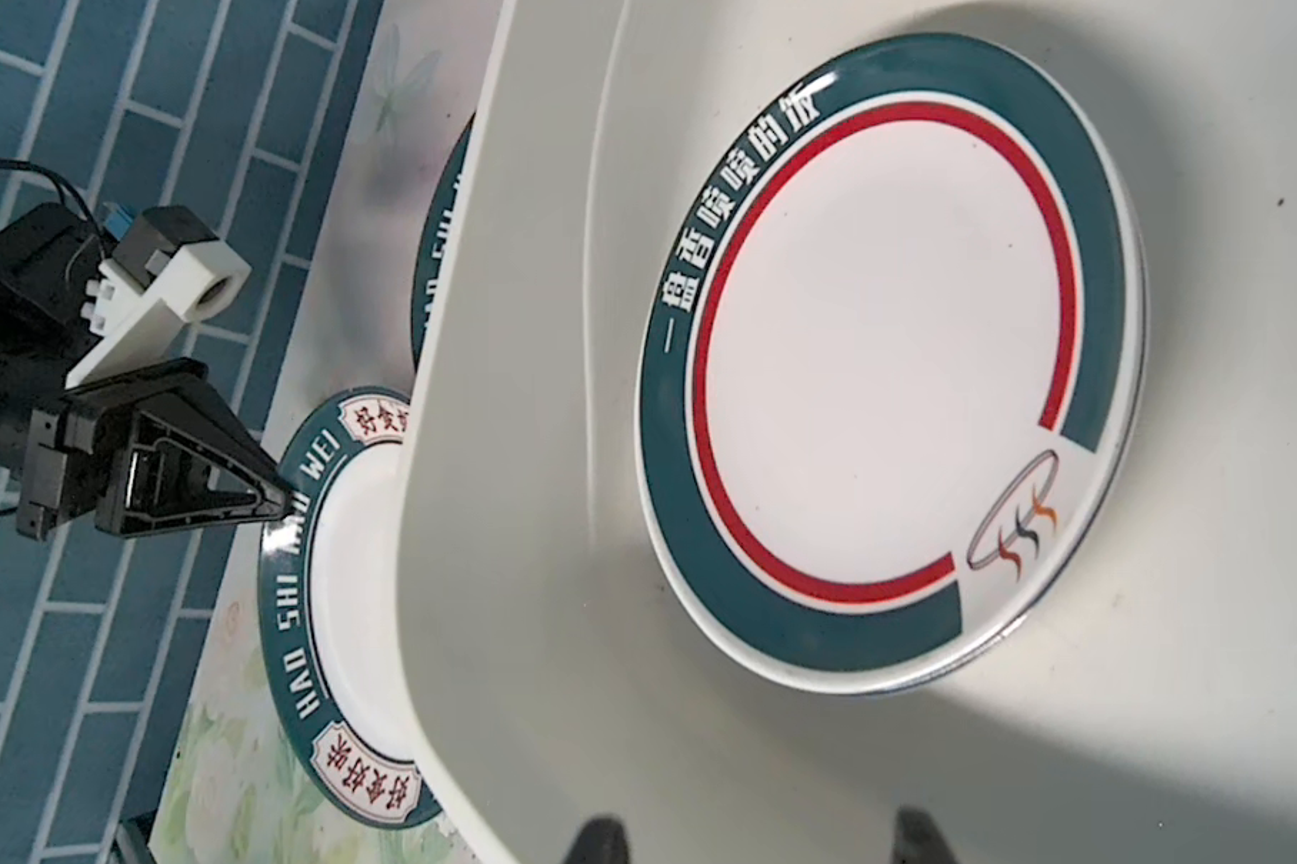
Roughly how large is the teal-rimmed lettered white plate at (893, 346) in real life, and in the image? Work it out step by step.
Physical span ≈ 17.4 cm
Edge pixels: (828, 692), (954, 34)
Span in the image = √((954 − 828)² + (692 − 34)²) = 670 px
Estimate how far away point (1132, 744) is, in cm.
22.1
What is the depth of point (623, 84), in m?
0.366
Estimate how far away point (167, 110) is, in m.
0.668
